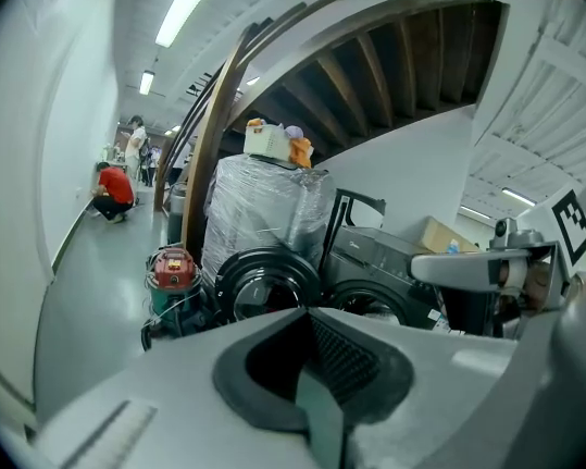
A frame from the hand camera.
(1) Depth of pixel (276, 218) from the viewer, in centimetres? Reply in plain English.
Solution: Pixel (276, 218) appears at a camera distance of 73.6cm.
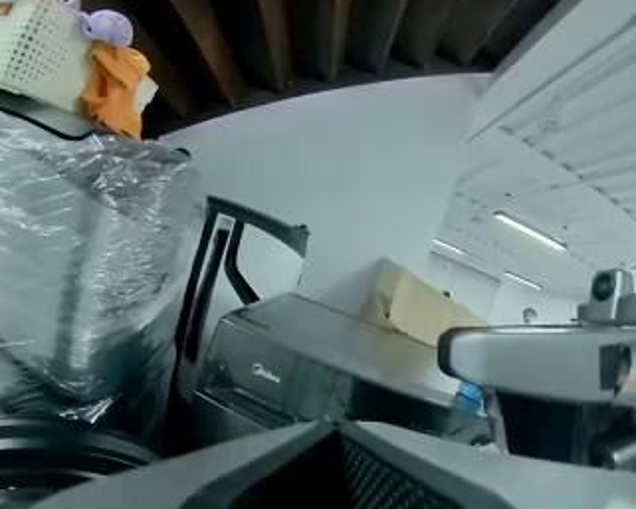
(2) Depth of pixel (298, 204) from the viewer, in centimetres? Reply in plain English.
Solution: Pixel (298, 204) appears at a camera distance of 163.0cm.
